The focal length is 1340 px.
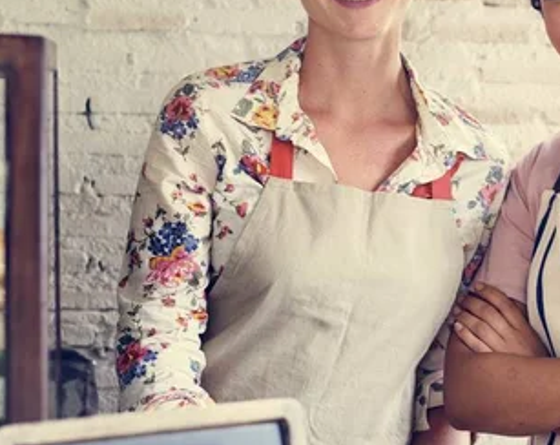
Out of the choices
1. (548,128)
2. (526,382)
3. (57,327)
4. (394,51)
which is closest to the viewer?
(57,327)

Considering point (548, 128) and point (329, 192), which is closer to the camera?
point (329, 192)

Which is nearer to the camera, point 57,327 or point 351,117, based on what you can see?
point 57,327

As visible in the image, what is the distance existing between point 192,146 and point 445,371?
533 mm

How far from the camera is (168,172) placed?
83.6 inches

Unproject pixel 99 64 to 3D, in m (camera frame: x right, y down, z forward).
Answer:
(-0.37, -0.32, 2.75)

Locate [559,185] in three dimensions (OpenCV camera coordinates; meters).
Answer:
(0.44, -0.06, 2.11)

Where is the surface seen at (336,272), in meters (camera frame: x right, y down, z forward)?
(0.09, 0.08, 2.15)

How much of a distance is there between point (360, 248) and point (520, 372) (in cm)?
36

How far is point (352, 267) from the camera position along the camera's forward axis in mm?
2152

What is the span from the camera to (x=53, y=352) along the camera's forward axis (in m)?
1.18

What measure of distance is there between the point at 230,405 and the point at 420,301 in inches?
40.4

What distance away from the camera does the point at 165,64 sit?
108 inches

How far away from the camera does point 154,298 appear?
2069 millimetres

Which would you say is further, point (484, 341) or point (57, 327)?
point (484, 341)

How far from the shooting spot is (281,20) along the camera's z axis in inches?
109

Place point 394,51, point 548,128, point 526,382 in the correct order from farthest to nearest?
point 548,128 > point 394,51 > point 526,382

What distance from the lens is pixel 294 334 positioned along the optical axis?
217 cm

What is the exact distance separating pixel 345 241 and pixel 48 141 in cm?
103

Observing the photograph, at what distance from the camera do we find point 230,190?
2.14 metres

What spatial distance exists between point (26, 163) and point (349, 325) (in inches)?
42.9

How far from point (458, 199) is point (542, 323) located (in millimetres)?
295

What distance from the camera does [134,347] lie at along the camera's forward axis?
79.9 inches
